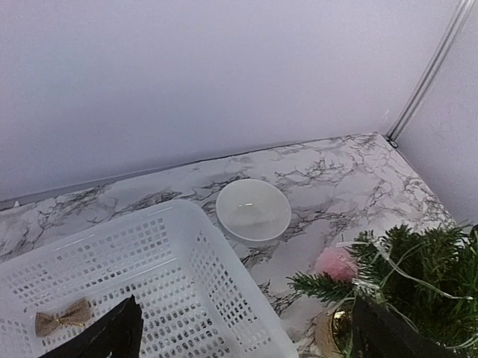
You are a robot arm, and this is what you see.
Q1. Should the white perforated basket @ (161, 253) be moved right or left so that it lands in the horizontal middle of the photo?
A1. right

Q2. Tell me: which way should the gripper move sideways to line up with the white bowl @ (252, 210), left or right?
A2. right

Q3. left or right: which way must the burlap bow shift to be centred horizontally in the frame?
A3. right

